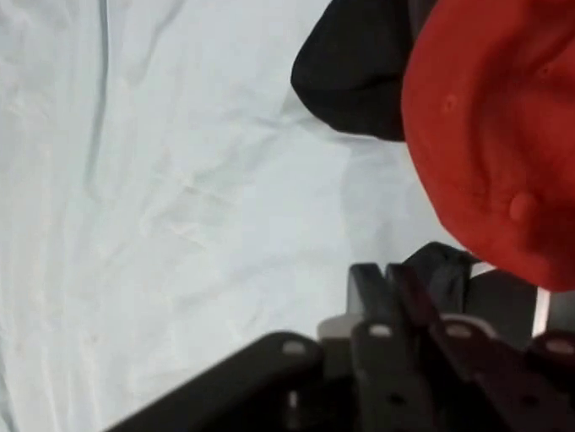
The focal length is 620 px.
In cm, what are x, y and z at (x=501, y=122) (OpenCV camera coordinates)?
(9.8, -4.3, 28.9)

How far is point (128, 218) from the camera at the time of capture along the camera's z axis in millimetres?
646

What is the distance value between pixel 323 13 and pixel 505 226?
25.1 centimetres

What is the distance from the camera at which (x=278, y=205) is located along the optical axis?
0.532m

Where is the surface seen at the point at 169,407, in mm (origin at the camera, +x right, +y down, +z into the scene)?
(-20, 32, 101)

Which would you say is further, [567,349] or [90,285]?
[90,285]

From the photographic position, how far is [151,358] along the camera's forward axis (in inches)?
24.69

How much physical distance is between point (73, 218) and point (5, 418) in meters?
0.304

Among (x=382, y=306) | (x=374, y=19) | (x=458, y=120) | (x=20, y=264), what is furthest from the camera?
(x=20, y=264)

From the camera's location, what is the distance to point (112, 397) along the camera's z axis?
664 mm

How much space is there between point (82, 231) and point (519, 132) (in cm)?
52.9

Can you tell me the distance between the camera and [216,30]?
571 millimetres

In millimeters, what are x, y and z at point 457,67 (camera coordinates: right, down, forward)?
(77, -68, 289)

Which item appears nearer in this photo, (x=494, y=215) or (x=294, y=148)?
(x=494, y=215)

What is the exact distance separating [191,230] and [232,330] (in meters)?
0.105

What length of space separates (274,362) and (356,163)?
38.5 centimetres

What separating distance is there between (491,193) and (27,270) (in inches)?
24.92

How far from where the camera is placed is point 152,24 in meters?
0.621

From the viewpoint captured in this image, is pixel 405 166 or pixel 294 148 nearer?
pixel 405 166

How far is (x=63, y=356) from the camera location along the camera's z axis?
2.347ft

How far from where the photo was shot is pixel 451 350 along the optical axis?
0.401ft

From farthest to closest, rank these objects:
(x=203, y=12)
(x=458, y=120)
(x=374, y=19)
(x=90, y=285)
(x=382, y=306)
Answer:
(x=90, y=285) > (x=203, y=12) > (x=374, y=19) > (x=458, y=120) > (x=382, y=306)

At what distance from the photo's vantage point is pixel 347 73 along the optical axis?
445 millimetres
